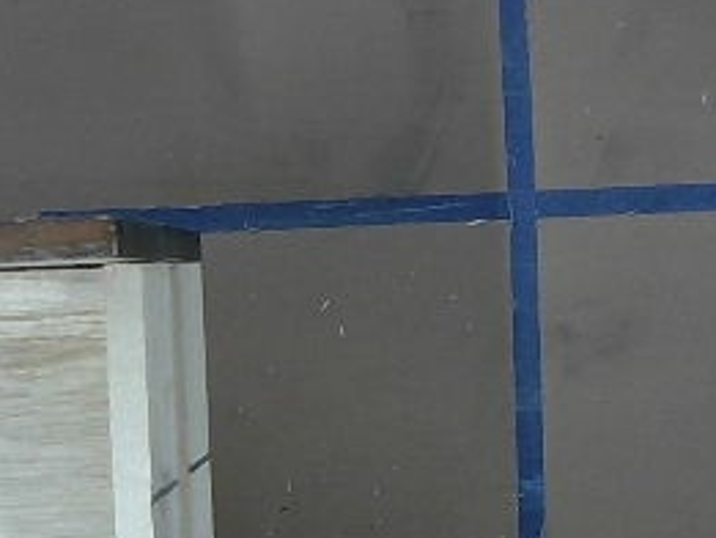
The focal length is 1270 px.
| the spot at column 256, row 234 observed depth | 463 millimetres |
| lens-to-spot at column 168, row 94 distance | 461 millimetres |
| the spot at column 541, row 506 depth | 463 millimetres |
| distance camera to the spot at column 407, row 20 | 450 millimetres |
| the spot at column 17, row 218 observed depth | 471 millimetres |
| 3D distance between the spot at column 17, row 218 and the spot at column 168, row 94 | 71 millimetres |
